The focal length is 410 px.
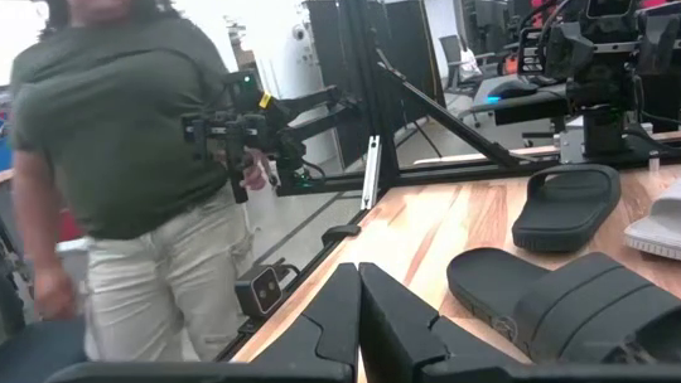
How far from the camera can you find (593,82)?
0.615 m

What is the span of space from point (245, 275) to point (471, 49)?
4031 mm

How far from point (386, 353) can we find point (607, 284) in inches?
11.67

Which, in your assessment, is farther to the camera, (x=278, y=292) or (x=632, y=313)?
(x=278, y=292)

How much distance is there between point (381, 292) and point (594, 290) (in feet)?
0.925

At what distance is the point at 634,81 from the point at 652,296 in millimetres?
439

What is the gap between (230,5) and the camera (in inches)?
127.09

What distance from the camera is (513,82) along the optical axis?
114.5cm

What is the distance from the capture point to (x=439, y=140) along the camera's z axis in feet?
2.982

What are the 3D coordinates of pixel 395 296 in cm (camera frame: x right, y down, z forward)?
(1.1, 2.1, 8.3)

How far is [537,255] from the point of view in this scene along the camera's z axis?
0.470 m

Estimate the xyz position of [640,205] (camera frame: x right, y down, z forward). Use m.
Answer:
(0.373, 0.019, 0.527)

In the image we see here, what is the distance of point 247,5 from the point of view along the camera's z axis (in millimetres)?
3319

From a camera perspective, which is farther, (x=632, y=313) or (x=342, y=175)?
(x=342, y=175)

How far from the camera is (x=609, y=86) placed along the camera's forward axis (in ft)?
1.998

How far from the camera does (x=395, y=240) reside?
1.953 feet

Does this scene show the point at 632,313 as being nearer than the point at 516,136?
Yes

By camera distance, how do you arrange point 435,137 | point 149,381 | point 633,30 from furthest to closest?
point 435,137
point 633,30
point 149,381

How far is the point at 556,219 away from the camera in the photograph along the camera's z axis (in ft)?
1.574

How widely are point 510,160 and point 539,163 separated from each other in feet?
0.152

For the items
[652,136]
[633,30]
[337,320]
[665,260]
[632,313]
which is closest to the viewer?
[337,320]

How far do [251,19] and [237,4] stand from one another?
0.154 m

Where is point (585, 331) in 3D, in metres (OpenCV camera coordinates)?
(0.165, 0.095, 0.280)
